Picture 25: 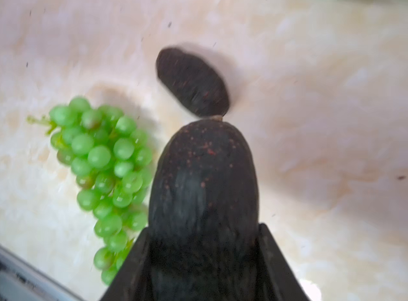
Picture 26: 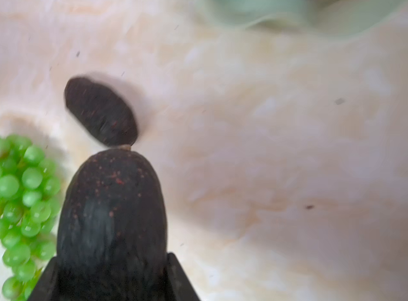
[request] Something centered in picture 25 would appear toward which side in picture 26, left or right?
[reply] left
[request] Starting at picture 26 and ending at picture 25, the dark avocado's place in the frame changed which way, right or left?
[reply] right
